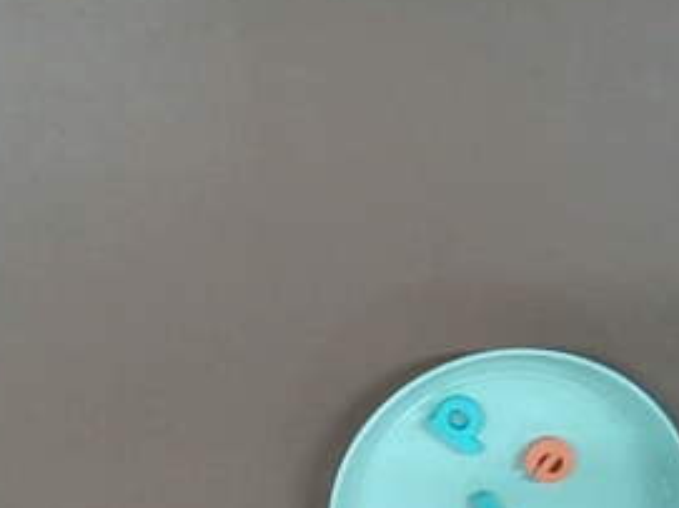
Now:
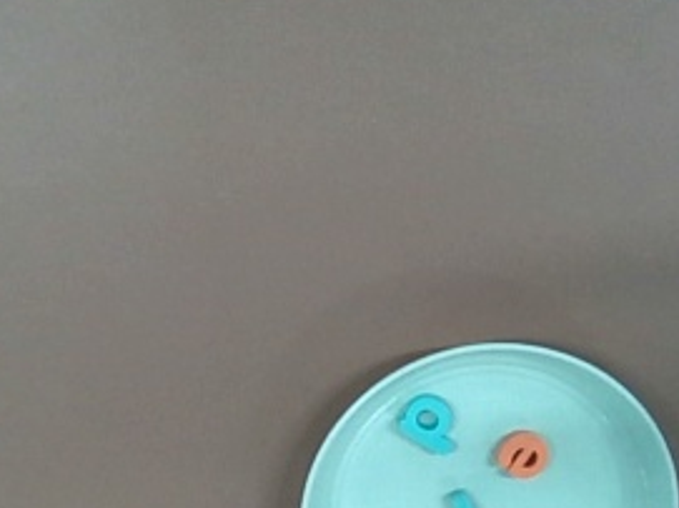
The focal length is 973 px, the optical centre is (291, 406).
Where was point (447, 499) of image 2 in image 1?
[472, 499]
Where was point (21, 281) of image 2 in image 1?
[75, 262]
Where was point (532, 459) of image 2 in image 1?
[557, 464]
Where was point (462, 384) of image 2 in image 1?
[494, 387]
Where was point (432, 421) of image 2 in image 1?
[462, 422]
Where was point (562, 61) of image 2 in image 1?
[610, 81]
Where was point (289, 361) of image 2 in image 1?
[328, 355]
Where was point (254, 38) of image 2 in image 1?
[316, 42]
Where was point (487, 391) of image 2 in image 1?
[518, 396]
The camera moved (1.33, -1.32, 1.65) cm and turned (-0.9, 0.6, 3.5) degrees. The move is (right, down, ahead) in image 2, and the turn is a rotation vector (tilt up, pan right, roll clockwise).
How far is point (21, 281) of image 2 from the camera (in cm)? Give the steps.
Same point in image 1: (75, 262)
Lens distortion: small
Corrected for the turn = (75, 262) rotated by (0.9, -0.6, -3.5) degrees = (55, 260)
Shift in x = 55 - 21 = 34 px
Pixels from centre = 55 - 291 = -236 px
Depth = (focal length · move right - pixels from centre · move ahead) / shift = (973 · 1.33 - (-236) · 1.65) / 34 = (1294.09 - (-389.4)) / 34 = 1683.49 / 34 = 49.5 cm
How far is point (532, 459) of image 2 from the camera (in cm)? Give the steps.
Same point in image 1: (557, 464)
Lens distortion: small
Corrected for the turn = (557, 464) rotated by (0.9, -0.6, -3.5) degrees = (548, 433)
Shift in y = 433 - 459 = -26 px
Pixels from centre = 433 - 406 = 27 px
Depth = (focal length · move down - pixels from centre · move ahead) / shift = (973 · (-1.32) - 27 · 1.65) / (-26) = (-1284.36 - 44.55) / (-26) = -1328.91 / (-26) = 51.1 cm
